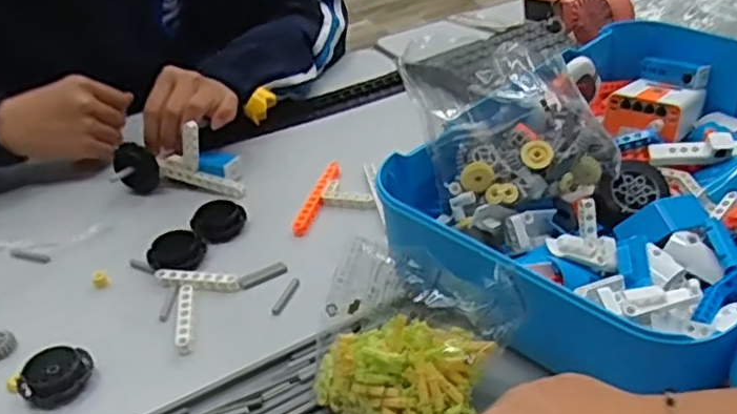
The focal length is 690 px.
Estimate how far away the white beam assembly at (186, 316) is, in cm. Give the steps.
Endpoints: (154, 277), (238, 277)
Physical span: about 6.6 cm
Apparent span = 238 - 154 = 84 px
Distance from the camera = focal length * physical span / apparent span = 690 * 6.6 / 84 = 54.2 cm
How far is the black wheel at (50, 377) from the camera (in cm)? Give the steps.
Endpoints: (17, 377), (91, 377)
Physical span: about 5.2 cm
Apparent span = 91 - 17 = 74 px
Distance from the camera = focal length * physical span / apparent span = 690 * 5.2 / 74 = 48.5 cm
